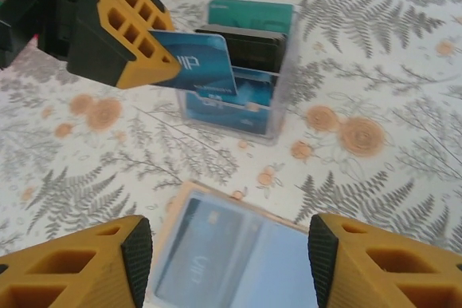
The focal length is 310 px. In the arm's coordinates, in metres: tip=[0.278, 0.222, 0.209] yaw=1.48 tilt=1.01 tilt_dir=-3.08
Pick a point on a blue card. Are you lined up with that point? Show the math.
Blue card: at (200, 67)
Going straight down, the gripper lands at: (286, 273)
Gap right in the picture ≈ -0.033 m
Gap up in the picture ≈ 0.111 m
Picture right, in the arm's axes = (cos(yaw), sin(yaw)) = (cos(1.48), sin(1.48)) = (0.091, 0.996)
Picture up, in the arm's axes = (-sin(yaw), cos(yaw)) = (-0.996, 0.091)
Move = gap right * picture right + gap up * picture up = -0.033 * (0.091, 0.996) + 0.111 * (-0.996, 0.091) = (-0.114, -0.023) m
Goal = tip + move = (0.278, 0.222) + (-0.114, -0.023) = (0.164, 0.199) m
Length of the move = sqrt((-0.114)^2 + (-0.023)^2) = 0.116 m
Lined up (within 0.02 m)? 0.116 >= 0.02, so no
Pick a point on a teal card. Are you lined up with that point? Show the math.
Teal card: at (251, 11)
Going straight down, the gripper lands at: (286, 273)
Gap right in the picture ≈ -0.007 m
Gap up in the picture ≈ 0.231 m
Picture right, in the arm's axes = (cos(yaw), sin(yaw)) = (cos(1.48), sin(1.48)) = (0.091, 0.996)
Picture up, in the arm's axes = (-sin(yaw), cos(yaw)) = (-0.996, 0.091)
Move = gap right * picture right + gap up * picture up = -0.007 * (0.091, 0.996) + 0.231 * (-0.996, 0.091) = (-0.231, 0.014) m
Goal = tip + move = (0.278, 0.222) + (-0.231, 0.014) = (0.047, 0.236) m
Length of the move = sqrt((-0.231)^2 + 0.014^2) = 0.231 m
Lined up (within 0.02 m)? 0.231 >= 0.02, so no
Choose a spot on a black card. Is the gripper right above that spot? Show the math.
Black card: at (239, 44)
Going straight down, the gripper lands at: (286, 273)
Gap right in the picture ≈ -0.022 m
Gap up in the picture ≈ 0.196 m
Picture right, in the arm's axes = (cos(yaw), sin(yaw)) = (cos(1.48), sin(1.48)) = (0.091, 0.996)
Picture up, in the arm's axes = (-sin(yaw), cos(yaw)) = (-0.996, 0.091)
Move = gap right * picture right + gap up * picture up = -0.022 * (0.091, 0.996) + 0.196 * (-0.996, 0.091) = (-0.197, -0.004) m
Goal = tip + move = (0.278, 0.222) + (-0.197, -0.004) = (0.081, 0.218) m
Length of the move = sqrt((-0.197)^2 + (-0.004)^2) = 0.197 m
Lined up (within 0.02 m)? 0.197 >= 0.02, so no
